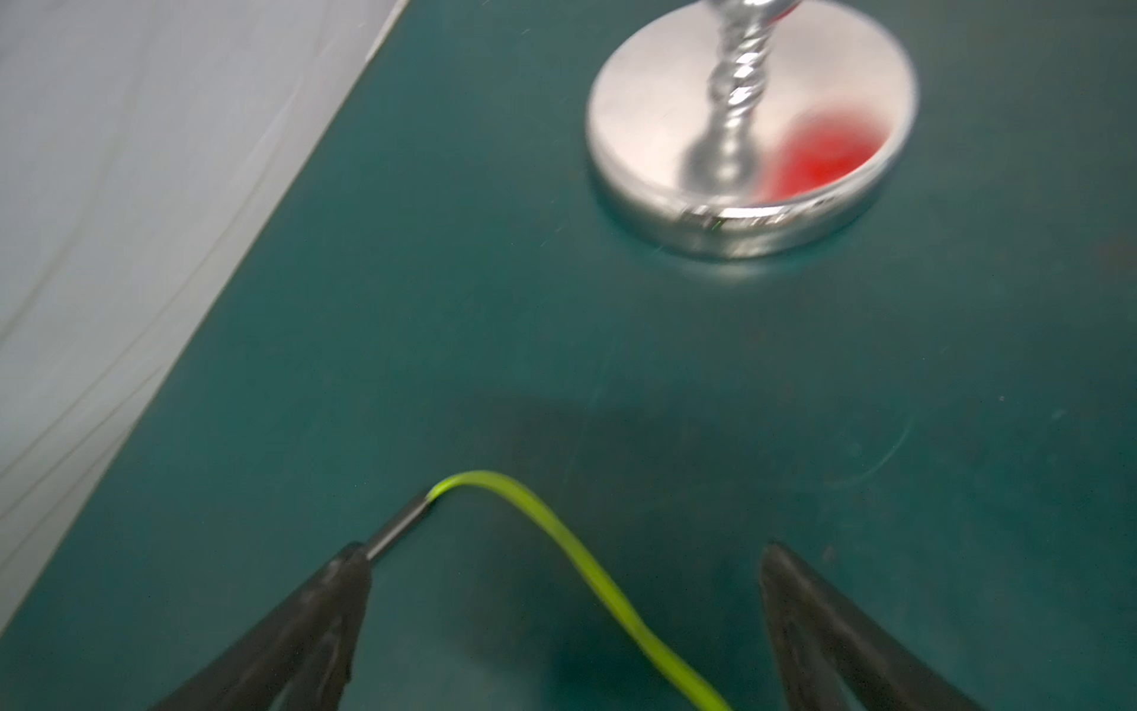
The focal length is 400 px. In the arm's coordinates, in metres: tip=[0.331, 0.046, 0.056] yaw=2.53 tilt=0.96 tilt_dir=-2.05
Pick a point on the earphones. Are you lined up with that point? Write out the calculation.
Earphones: pixel (492, 475)
Where the gripper would land if it went straight down: (590, 566)
Offset right in the image ≈ -0.038 m
Offset up in the image ≈ 0.031 m
Image right, in the arm's axes = (cos(yaw), sin(yaw)) = (cos(2.53), sin(2.53)) = (-0.819, 0.574)
Image up, in the arm's axes = (-sin(yaw), cos(yaw)) = (-0.574, -0.819)
Move = offset right × image right + offset up × image up = -0.038 × (-0.819, 0.574) + 0.031 × (-0.574, -0.819) = (0.013, -0.047) m
Goal = tip + move = (0.331, 0.046) + (0.013, -0.047) = (0.344, -0.001) m
Distance to move = √(0.013² + (-0.047)²) = 0.049 m
Lined up (within 0.02 m)? 0.049 ≥ 0.02, so no
